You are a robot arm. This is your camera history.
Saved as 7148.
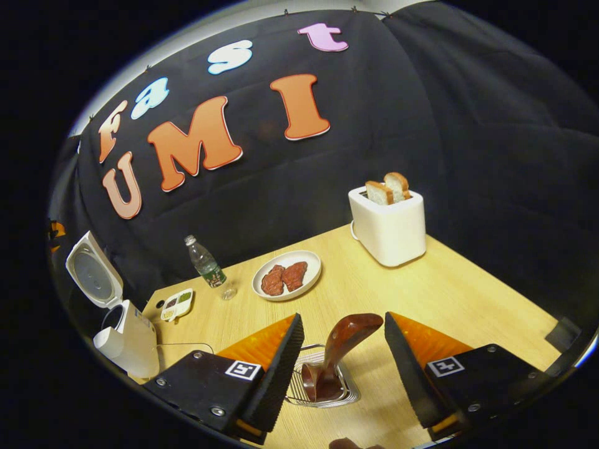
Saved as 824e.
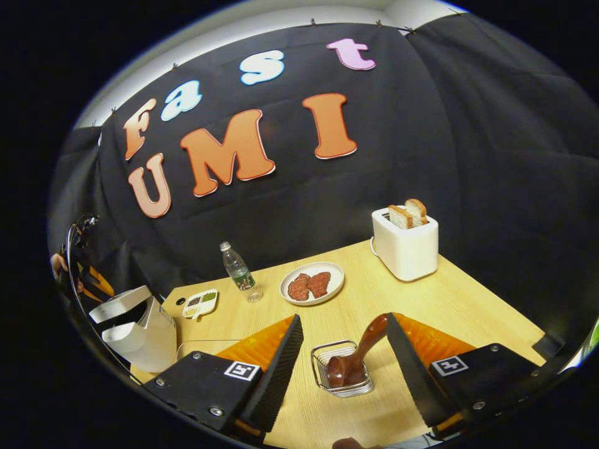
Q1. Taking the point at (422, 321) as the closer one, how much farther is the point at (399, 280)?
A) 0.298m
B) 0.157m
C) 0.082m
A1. B

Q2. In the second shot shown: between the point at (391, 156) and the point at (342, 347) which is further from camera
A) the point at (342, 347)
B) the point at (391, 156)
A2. B

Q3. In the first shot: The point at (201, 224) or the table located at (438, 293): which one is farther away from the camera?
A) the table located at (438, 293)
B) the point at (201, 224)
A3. B

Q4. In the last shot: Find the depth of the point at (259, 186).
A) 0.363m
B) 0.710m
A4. B

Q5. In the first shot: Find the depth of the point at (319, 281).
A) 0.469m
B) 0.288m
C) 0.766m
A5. A

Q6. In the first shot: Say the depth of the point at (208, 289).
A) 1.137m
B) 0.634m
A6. B

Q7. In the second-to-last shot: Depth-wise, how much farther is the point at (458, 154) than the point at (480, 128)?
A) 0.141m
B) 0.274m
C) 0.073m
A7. A

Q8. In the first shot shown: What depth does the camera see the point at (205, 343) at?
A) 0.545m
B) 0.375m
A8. B

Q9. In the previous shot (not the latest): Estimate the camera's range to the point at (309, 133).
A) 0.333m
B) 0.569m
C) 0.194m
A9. B

